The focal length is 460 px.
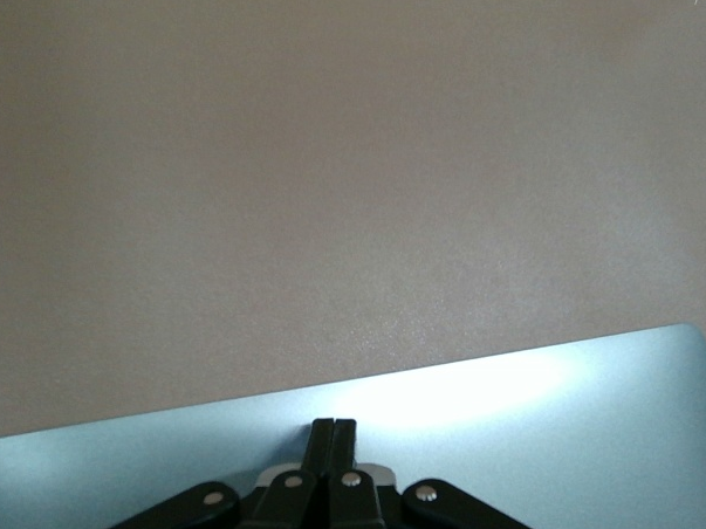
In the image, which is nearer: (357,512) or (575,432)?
(357,512)

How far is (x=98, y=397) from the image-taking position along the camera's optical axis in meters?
0.172

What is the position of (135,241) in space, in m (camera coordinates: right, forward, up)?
(-0.091, 0.190, 0.009)

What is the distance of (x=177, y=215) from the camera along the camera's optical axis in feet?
0.642

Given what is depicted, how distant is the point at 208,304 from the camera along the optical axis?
7.38 inches

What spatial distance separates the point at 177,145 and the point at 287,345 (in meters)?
0.102

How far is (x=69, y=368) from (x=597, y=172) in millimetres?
257

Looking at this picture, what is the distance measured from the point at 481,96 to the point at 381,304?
124 mm

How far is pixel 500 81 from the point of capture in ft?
0.783

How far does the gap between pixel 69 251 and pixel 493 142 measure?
0.199m

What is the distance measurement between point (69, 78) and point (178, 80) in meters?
0.047

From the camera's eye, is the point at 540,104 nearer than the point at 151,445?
No

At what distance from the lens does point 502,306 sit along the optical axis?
20.4 centimetres

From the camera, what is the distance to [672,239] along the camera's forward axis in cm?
22.6

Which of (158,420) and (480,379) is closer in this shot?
(158,420)

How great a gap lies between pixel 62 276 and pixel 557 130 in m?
0.241

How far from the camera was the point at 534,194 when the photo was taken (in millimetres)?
222

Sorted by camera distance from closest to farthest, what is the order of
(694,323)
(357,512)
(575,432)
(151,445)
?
(357,512) < (151,445) < (575,432) < (694,323)

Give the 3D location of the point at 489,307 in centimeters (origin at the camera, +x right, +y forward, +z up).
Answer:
(6.2, 20.3, -1.9)

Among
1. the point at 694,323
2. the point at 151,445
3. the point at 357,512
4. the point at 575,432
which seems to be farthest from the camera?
the point at 694,323

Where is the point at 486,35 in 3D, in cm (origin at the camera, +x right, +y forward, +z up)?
(7.2, 24.6, 12.4)

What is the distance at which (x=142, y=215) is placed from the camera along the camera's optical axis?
0.194m

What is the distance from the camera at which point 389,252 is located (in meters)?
0.204
